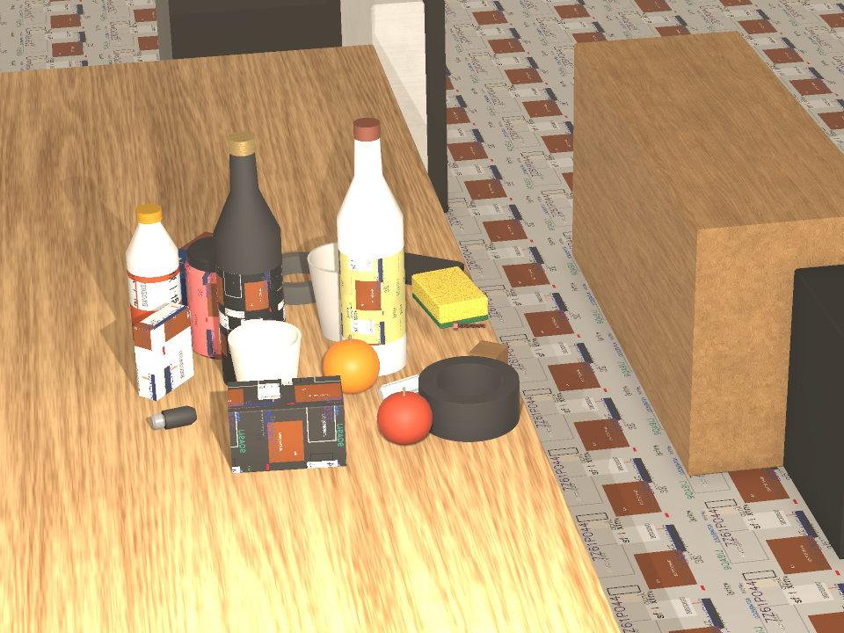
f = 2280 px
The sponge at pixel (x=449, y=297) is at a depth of 2.76 meters.
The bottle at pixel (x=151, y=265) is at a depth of 2.64 meters.
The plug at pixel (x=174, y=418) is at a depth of 2.54 meters.
